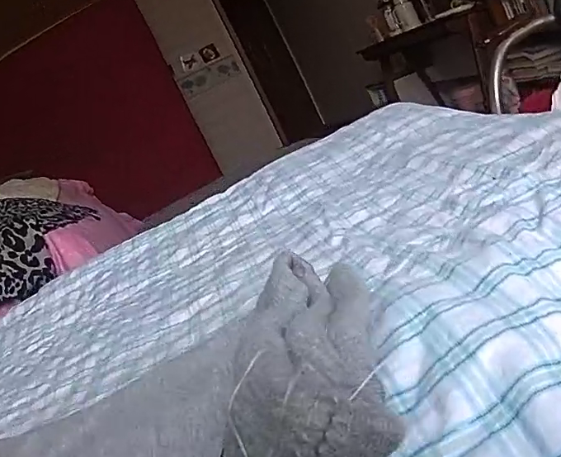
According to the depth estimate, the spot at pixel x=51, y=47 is 340 cm from the camera.
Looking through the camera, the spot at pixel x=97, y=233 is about 147 cm away.
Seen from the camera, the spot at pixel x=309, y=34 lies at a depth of 498 cm.
